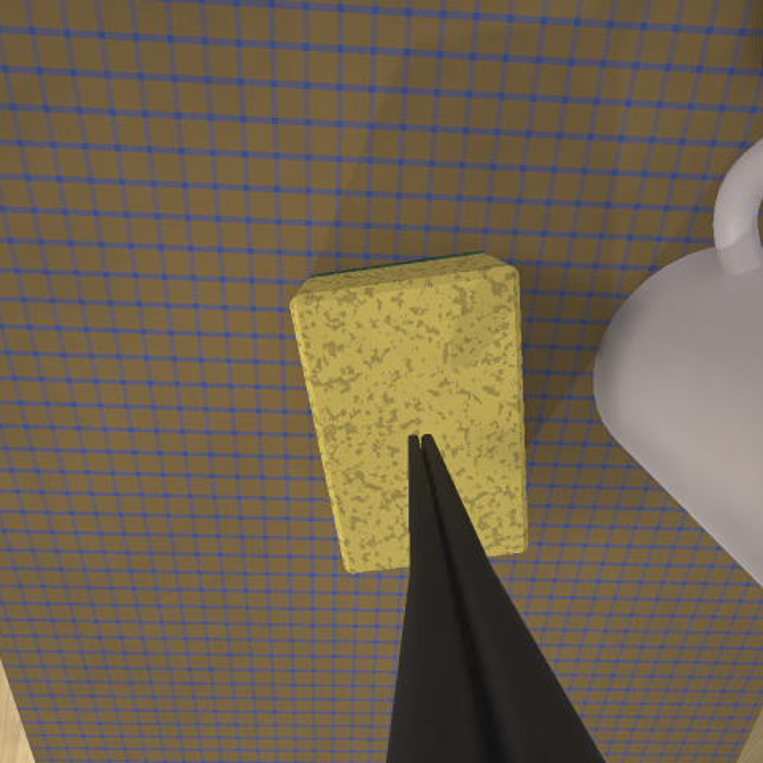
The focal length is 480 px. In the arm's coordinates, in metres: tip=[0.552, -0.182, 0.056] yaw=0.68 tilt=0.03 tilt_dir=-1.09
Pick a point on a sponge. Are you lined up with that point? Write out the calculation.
Sponge: at (418, 380)
Going straight down, the gripper lands at: (415, 428)
Offset right in the image ≈ 0.001 m
Offset up in the image ≈ 0.015 m
Image right, in the arm's axes = (cos(yaw), sin(yaw)) = (cos(0.68), sin(0.68)) = (0.778, 0.629)
Image up, in the arm's axes = (-sin(yaw), cos(yaw)) = (-0.629, 0.778)
Move = offset right × image right + offset up × image up = 0.001 × (0.778, 0.629) + 0.015 × (-0.629, 0.778) = (-0.009, 0.012) m
Goal = tip + move = (0.552, -0.182) + (-0.009, 0.012) = (0.543, -0.170) m
Distance to move = √((-0.009)² + 0.012²) = 0.015 m
Lined up (within 0.02 m)? 0.015 < 0.02, so yes
